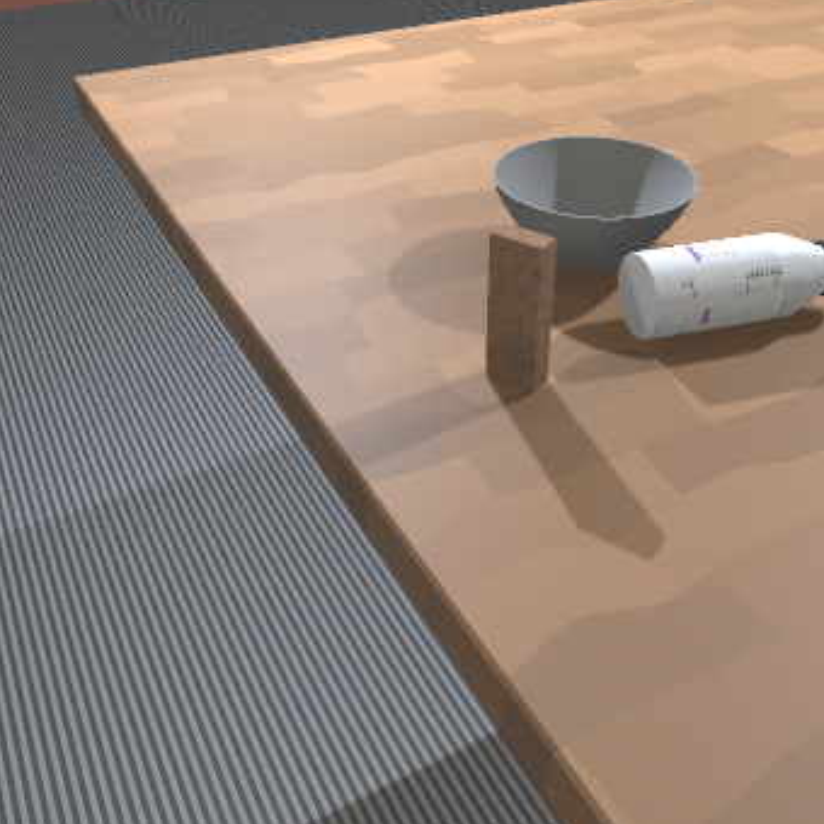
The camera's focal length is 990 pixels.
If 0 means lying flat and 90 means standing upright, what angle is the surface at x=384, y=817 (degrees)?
0°
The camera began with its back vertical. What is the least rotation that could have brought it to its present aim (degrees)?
37°
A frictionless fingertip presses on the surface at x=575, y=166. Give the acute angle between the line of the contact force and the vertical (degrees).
61°
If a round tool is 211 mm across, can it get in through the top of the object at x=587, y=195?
no
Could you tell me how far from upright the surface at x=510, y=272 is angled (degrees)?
0°
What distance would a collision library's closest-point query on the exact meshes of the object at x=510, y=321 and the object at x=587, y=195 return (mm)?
75 mm
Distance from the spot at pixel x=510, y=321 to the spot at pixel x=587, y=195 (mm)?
190 mm
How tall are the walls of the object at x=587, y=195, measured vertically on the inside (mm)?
46 mm
